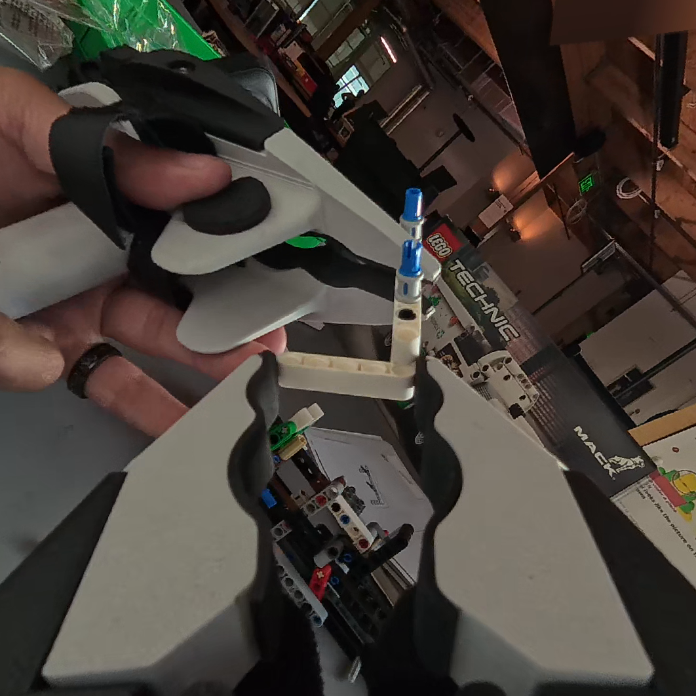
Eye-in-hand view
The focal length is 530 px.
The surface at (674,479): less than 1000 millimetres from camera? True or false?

true

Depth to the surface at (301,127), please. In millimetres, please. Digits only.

4301

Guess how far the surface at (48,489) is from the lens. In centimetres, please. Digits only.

20.1

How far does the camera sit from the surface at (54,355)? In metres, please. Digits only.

0.168

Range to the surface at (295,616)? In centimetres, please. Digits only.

25.0

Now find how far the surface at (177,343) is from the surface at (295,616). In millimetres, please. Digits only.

156

